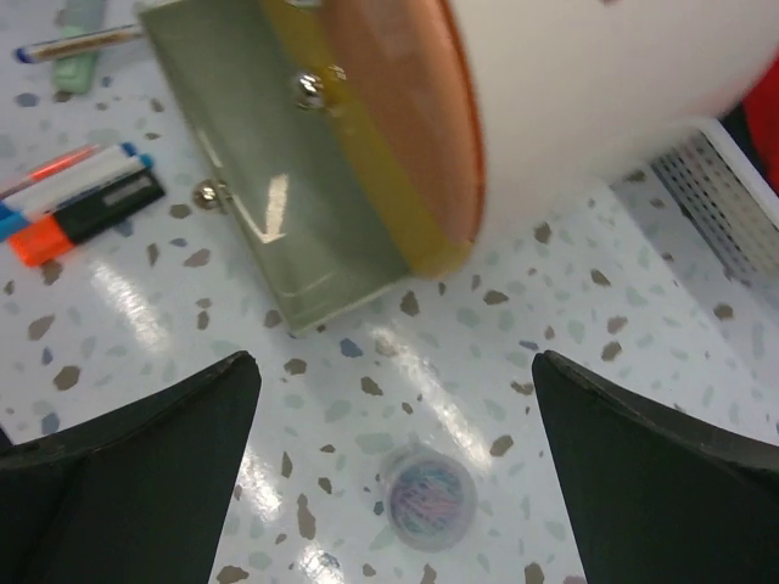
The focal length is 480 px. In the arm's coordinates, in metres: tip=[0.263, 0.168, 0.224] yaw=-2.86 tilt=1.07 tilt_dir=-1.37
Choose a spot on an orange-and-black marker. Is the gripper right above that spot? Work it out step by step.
Orange-and-black marker: pixel (50, 237)
Spot straight below the gripper: (357, 377)
Offset right in the image ≈ -0.214 m
Offset up in the image ≈ 0.093 m
Image right, in the arm's axes = (cos(yaw), sin(yaw)) = (cos(-2.86), sin(-2.86)) = (-0.961, -0.278)
Image up, in the arm's axes = (-sin(yaw), cos(yaw)) = (0.278, -0.961)
Move = offset right × image right + offset up × image up = -0.214 × (-0.961, -0.278) + 0.093 × (0.278, -0.961) = (0.232, -0.030) m
New position = tip + move = (0.263, 0.168) + (0.232, -0.030) = (0.495, 0.138) m
Length of the move = √(0.232² + (-0.030)²) = 0.234 m
Lined up (within 0.02 m)? 0.234 ≥ 0.02, so no
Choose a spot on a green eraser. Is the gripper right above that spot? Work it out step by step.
Green eraser: pixel (74, 72)
Spot straight below the gripper: (357, 377)
Offset right in the image ≈ -0.214 m
Offset up in the image ≈ 0.222 m
Image right, in the arm's axes = (cos(yaw), sin(yaw)) = (cos(-2.86), sin(-2.86)) = (-0.961, -0.278)
Image up, in the arm's axes = (-sin(yaw), cos(yaw)) = (0.278, -0.961)
Move = offset right × image right + offset up × image up = -0.214 × (-0.961, -0.278) + 0.222 × (0.278, -0.961) = (0.267, -0.154) m
New position = tip + move = (0.263, 0.168) + (0.267, -0.154) = (0.530, 0.014) m
Length of the move = √(0.267² + (-0.154)²) = 0.308 m
Lined up (within 0.02 m)? 0.308 ≥ 0.02, so no
